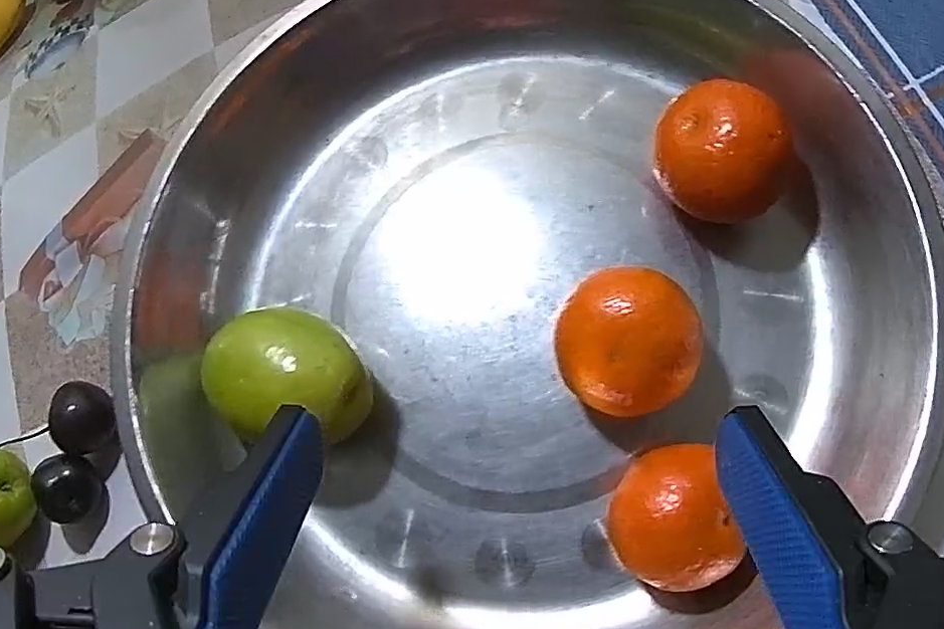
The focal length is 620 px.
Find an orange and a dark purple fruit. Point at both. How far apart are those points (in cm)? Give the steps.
Orange: at (626, 339), depth: about 13.8 cm
Dark purple fruit: at (67, 488), depth: about 15.4 cm
Offset across the image: about 18.3 cm
Depth offset = 15.4 - 13.8 = 1.6 cm
Distance = sqrt(offset across the image^2 + depth offset^2) = sqrt(18.3^2 + 1.6^2) = 18.4 cm
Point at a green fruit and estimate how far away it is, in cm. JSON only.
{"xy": [274, 357], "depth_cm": 14.5}
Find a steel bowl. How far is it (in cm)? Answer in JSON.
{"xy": [425, 153], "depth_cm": 19.6}
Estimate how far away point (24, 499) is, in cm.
15.6
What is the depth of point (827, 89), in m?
0.157
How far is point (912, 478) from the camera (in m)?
0.116
